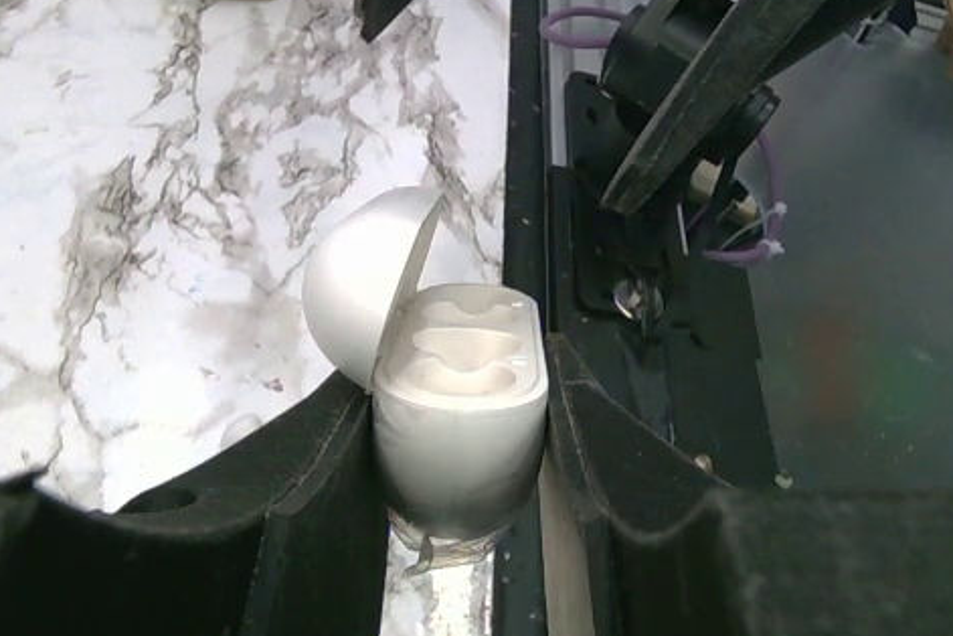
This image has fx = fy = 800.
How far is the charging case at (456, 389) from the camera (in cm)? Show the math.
Physical size ~ 4.9 cm
Opposite edges: (369, 202), (513, 513)
Apparent size = sqrt((513 - 369)**2 + (513 - 202)**2) = 343 px
Distance from the camera = focal length * physical size / apparent size = 800 * 4.9 / 343 = 11.4 cm
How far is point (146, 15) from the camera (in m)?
0.484
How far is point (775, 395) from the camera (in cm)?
44.6
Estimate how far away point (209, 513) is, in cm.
6.9
